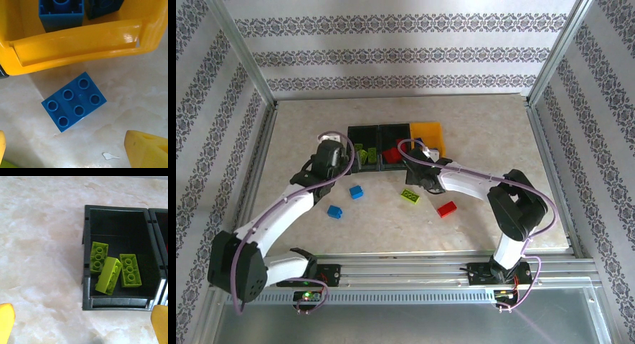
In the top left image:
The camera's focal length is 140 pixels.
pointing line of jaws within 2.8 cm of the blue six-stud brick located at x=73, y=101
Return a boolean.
True
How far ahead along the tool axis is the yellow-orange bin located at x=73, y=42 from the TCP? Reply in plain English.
The forward distance from the fingertips along the tool axis to the yellow-orange bin located at x=73, y=42 is 1.3 in.
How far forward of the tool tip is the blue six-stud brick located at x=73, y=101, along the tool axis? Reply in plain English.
Along the tool axis, the blue six-stud brick located at x=73, y=101 sits beyond the tool tip by 1.2 in.
